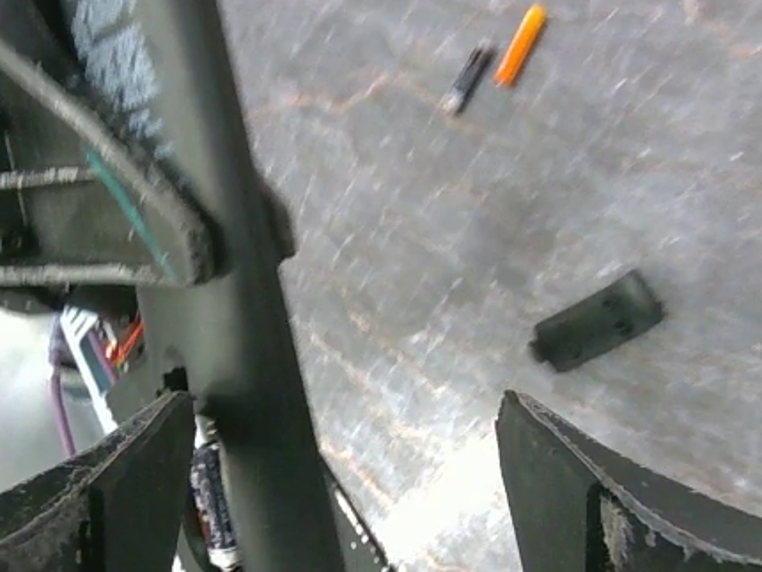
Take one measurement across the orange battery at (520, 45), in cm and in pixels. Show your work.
Actual size ≈ 4.7 cm
Endpoints: (501, 84), (542, 5)
Apparent size = √((542 - 501)² + (84 - 5)²) = 89 px
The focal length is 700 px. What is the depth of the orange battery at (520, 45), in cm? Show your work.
Distance = focal length · actual size / apparent size = 700 · 4.7 / 89 = 37.0 cm
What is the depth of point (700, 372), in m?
0.298
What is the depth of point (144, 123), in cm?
14.1
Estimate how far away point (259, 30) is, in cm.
49.1
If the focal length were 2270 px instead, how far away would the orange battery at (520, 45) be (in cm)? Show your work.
Distance = focal length · actual size / apparent size = 2270 · 4.7 / 89 = 119.9 cm
